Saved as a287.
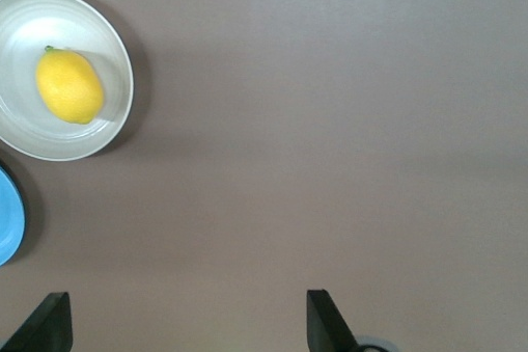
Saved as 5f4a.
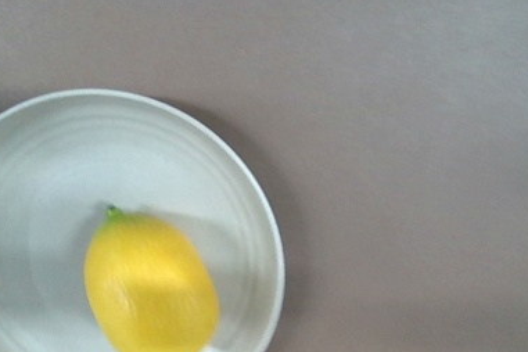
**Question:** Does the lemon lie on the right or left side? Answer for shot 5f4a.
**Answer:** left

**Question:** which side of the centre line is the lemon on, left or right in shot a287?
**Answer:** left

